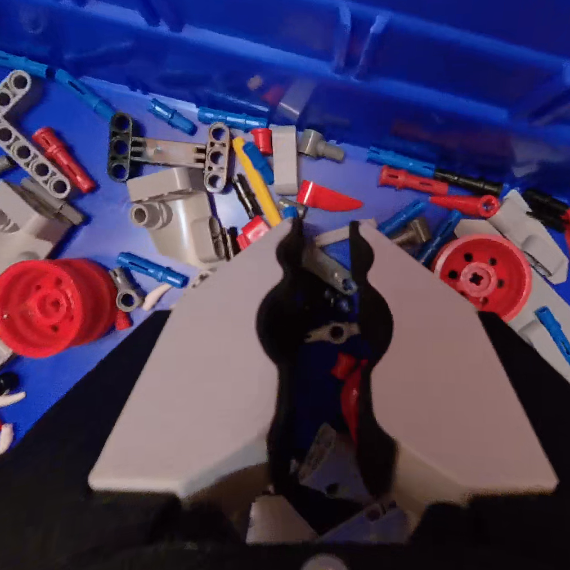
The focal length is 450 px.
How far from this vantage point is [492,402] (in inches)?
2.89

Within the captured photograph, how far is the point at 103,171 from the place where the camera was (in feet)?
0.545

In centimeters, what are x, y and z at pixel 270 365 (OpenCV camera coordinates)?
(-0.2, 1.5, 8.4)

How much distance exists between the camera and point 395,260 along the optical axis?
0.361 feet

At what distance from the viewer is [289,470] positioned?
0.546 feet

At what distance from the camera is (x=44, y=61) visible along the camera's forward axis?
0.521ft

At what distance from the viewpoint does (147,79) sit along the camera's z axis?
148 millimetres

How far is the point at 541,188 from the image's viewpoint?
15.1 cm

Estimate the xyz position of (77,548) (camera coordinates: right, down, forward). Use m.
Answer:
(-0.025, 0.033, 0.061)

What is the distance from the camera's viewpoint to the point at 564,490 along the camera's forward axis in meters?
0.060

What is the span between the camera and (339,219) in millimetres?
161
